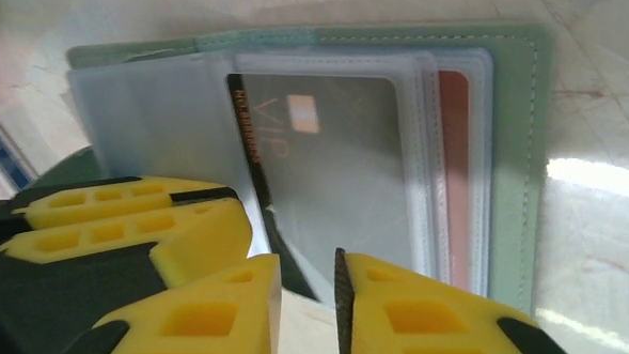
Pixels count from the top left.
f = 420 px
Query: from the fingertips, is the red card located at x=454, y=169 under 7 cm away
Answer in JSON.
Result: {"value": true}
